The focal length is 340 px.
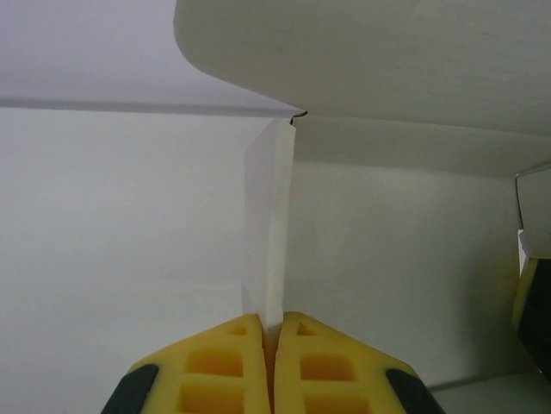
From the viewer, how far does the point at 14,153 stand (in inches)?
16.44

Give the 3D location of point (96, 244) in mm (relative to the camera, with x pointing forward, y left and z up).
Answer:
(351, 184, -39)

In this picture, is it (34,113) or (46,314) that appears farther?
(34,113)

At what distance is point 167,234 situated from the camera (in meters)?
0.366

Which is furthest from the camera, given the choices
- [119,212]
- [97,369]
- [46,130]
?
[46,130]

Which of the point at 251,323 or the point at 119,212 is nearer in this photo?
the point at 251,323

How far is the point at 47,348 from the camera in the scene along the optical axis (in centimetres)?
28.7

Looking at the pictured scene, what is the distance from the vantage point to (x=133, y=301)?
12.52 inches

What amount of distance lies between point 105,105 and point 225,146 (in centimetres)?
19.3

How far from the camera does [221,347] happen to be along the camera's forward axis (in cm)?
7.2

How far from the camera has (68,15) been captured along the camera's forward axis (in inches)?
16.46

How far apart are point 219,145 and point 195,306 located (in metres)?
0.225

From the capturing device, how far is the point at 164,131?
1.526 feet

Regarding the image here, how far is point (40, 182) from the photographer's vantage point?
15.47 inches

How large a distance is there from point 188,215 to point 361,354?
335mm

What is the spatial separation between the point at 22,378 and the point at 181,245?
0.553 feet

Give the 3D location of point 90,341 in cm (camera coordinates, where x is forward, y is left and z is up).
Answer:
(29.3, 16.0, -11.7)
